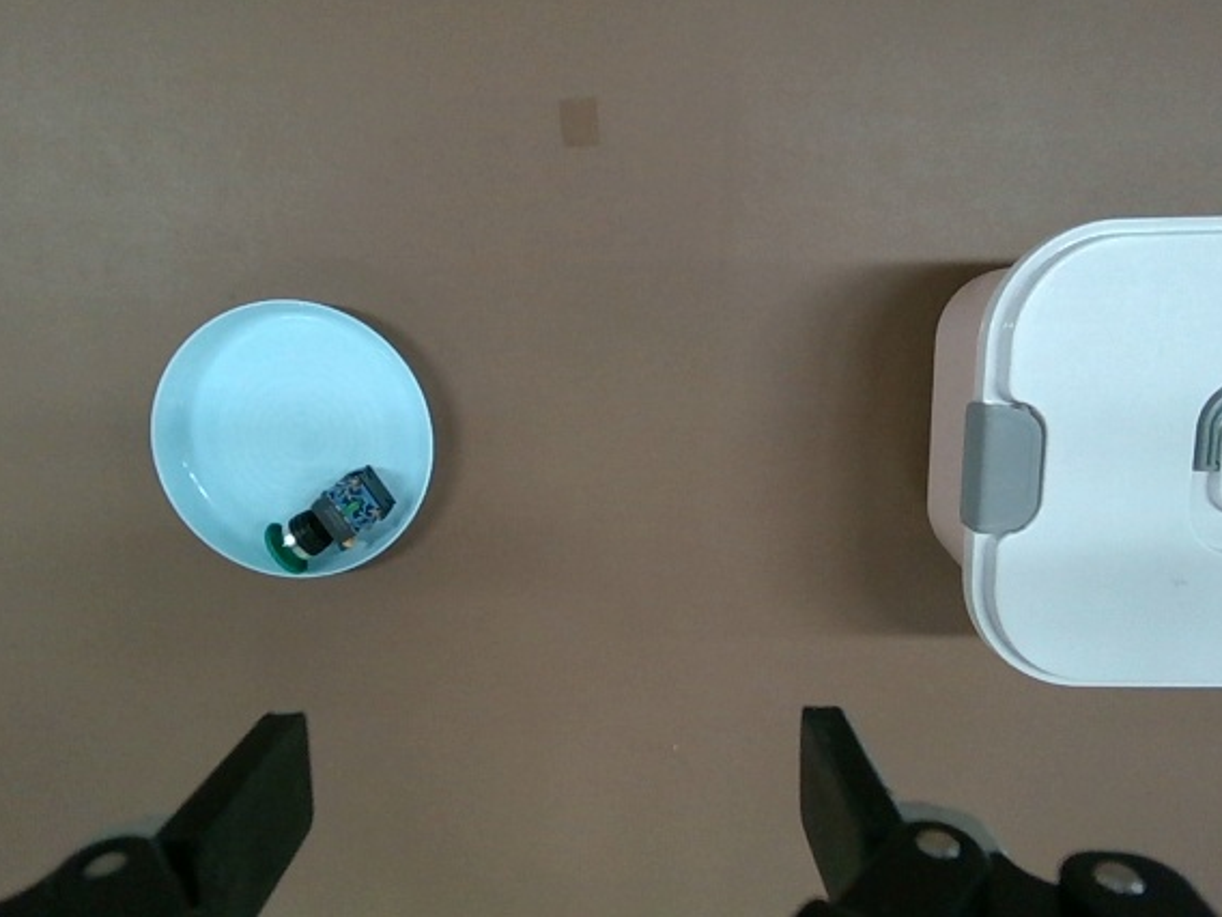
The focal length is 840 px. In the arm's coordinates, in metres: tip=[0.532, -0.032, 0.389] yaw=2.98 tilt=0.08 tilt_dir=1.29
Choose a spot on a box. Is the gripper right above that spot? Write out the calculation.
Box: pixel (1145, 444)
Going straight down, the gripper lands at: (604, 400)
Offset right in the picture ~ 0.269 m
Offset up in the picture ~ -0.001 m
Picture right, in the arm's axes = (cos(yaw), sin(yaw)) = (cos(2.98), sin(2.98)) = (-0.987, 0.161)
Picture up, in the arm's axes = (-sin(yaw), cos(yaw)) = (-0.161, -0.987)
Move = offset right * picture right + offset up * picture up = 0.269 * (-0.987, 0.161) + (-0.001) * (-0.161, -0.987) = (-0.265, 0.044) m
Target = tip + move = (0.532, -0.032) + (-0.265, 0.044) = (0.267, 0.012) m
Distance to move = sqrt((-0.265)**2 + 0.044**2) = 0.269 m
Lined up (within 0.02 m)? 0.269 >= 0.02, so no
